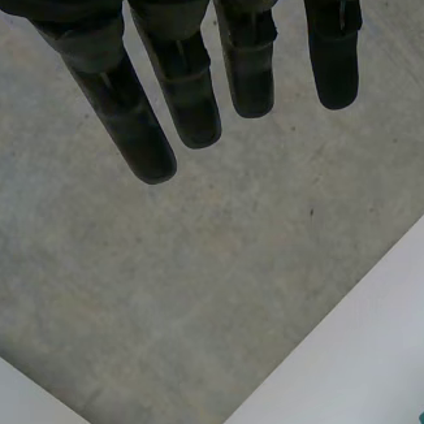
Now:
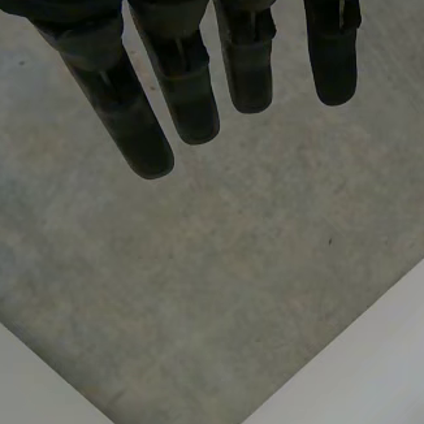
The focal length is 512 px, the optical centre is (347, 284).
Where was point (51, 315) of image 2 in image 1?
[13, 313]
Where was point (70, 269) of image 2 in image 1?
[30, 262]
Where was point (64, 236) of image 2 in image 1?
[20, 225]
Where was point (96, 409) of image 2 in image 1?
[72, 411]
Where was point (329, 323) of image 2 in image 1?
[317, 301]
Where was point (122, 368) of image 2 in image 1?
[97, 365]
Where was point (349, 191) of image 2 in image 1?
[328, 156]
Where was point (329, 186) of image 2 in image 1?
[306, 152]
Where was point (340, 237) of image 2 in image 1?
[322, 207]
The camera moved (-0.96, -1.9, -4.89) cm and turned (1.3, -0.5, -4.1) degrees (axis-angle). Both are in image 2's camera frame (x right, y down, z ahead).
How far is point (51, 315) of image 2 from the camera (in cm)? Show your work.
Match in image 1: (13, 313)
Lens distortion: small
With the camera's turn undone = (13, 313) rotated by (-1.3, 0.5, 4.1) degrees = (17, 301)
Shift in x = 17 - 51 = -34 px
Pixels from centre = 17 - 347 = -330 px
Depth = (focal length * move right - pixels from centre * move ahead) / shift = (512 * (-0.96) - (-330) * (-4.89)) / (-34) = (-491.52 - 1613.7) / (-34) = -2105.22 / (-34) = 61.9 cm
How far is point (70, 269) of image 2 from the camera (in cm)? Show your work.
Match in image 1: (30, 262)
Lens distortion: small
With the camera's turn undone = (30, 262) rotated by (-1.3, 0.5, 4.1) degrees = (38, 251)
Shift in x = 38 - 70 = -32 px
Pixels from centre = 38 - 347 = -309 px
Depth = (focal length * move right - pixels from centre * move ahead) / shift = (512 * (-0.96) - (-309) * (-4.89)) / (-32) = (-491.52 - 1511.01) / (-32) = -2002.53 / (-32) = 62.6 cm
